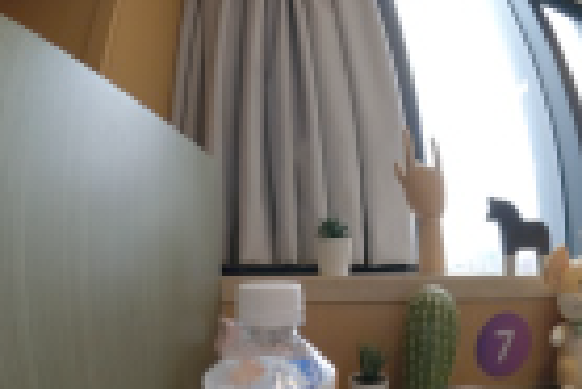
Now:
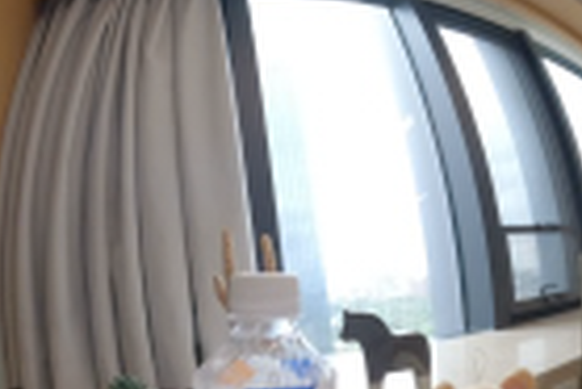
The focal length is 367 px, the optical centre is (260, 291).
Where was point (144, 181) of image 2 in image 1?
[323, 97]
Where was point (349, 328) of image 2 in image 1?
[494, 211]
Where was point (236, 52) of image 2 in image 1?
[381, 8]
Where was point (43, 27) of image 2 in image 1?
out of view
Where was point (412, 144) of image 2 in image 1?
[528, 102]
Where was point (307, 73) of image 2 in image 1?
[440, 32]
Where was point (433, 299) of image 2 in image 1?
hidden
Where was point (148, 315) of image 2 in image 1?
[326, 200]
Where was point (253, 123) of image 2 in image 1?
[401, 66]
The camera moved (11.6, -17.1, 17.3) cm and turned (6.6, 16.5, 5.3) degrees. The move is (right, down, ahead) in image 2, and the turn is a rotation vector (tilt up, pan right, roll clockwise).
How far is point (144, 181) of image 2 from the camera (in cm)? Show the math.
In image 1: (323, 97)
Lens distortion: too large to triangulate
Estimated depth ~ 73.5 cm
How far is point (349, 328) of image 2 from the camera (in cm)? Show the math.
In image 1: (494, 211)
Lens distortion: too large to triangulate
Estimated depth ~ 53.6 cm
